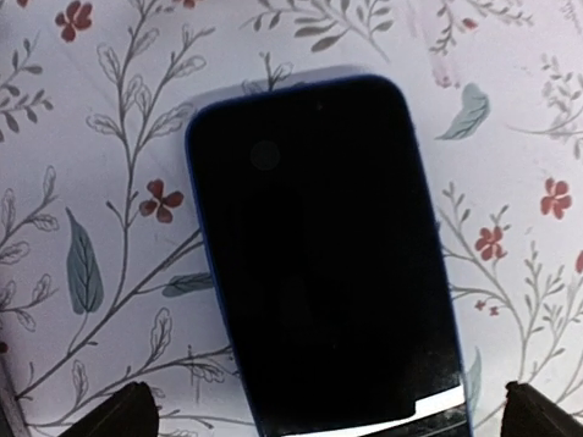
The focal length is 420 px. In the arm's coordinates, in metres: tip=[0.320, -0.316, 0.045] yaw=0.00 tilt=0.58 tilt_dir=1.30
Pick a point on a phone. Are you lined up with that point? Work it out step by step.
Phone: pixel (318, 220)
Where the gripper would land: (312, 379)
Gap right in the image ≈ 0.002 m
Gap up in the image ≈ 0.049 m
Image right, in the arm's axes = (cos(yaw), sin(yaw)) = (cos(0.00), sin(0.00)) = (1.000, 0.000)
Image up, in the arm's axes = (-sin(yaw), cos(yaw)) = (0.000, 1.000)
Move = gap right × image right + gap up × image up = 0.002 × (1.000, 0.000) + 0.049 × (0.000, 1.000) = (0.002, 0.049) m
New position = tip + move = (0.320, -0.316) + (0.002, 0.049) = (0.322, -0.267) m
Length of the move = √(0.002² + 0.049²) = 0.049 m
Lined up (within 0.02 m)? 0.049 ≥ 0.02, so no
